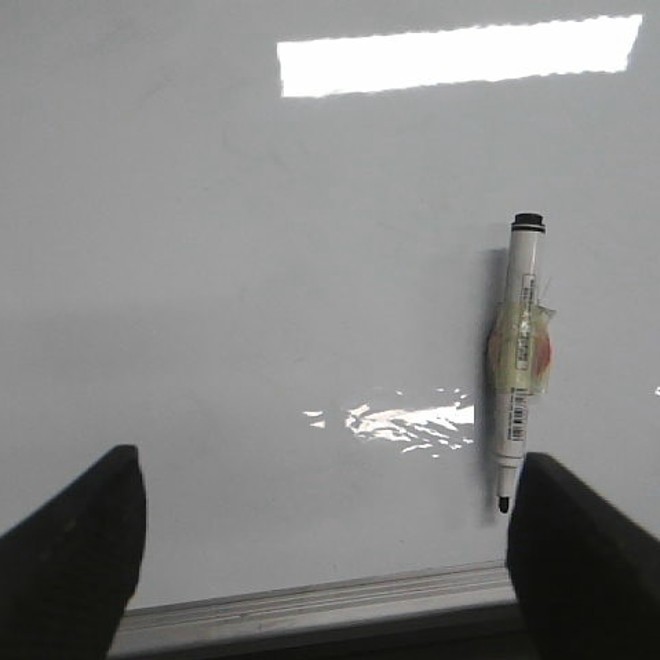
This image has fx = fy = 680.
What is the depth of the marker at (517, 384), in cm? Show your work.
True span ≈ 12.1 cm
Opposite edges: (515, 479), (523, 214)
Apparent span = √((523 − 515)² + (479 − 214)²) = 265 px
Distance = focal length × true span ÷ apparent span = 680 × 12.1 ÷ 265 = 31.0 cm
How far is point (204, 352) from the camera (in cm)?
32.2
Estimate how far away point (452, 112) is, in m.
0.345
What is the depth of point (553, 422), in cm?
33.5
